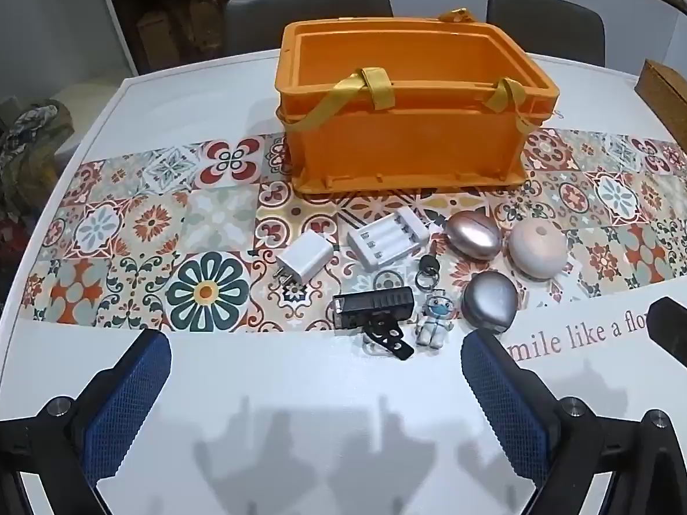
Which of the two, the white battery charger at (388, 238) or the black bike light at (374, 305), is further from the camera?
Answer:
The white battery charger
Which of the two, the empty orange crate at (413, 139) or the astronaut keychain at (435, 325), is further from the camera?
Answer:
The empty orange crate
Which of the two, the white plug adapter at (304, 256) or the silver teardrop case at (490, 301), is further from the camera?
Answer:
The white plug adapter
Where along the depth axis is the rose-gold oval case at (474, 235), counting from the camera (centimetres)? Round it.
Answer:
34 centimetres
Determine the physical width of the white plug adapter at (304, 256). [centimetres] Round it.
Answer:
4 centimetres
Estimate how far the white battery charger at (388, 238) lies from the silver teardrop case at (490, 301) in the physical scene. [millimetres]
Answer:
125 millimetres
